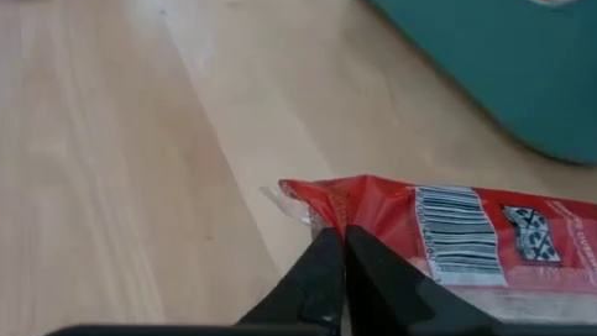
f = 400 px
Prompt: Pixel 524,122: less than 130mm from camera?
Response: no

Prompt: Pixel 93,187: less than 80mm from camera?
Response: no

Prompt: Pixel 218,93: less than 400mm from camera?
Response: yes

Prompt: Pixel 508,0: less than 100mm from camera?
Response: no

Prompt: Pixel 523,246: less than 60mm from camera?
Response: no

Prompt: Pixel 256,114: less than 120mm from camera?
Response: no

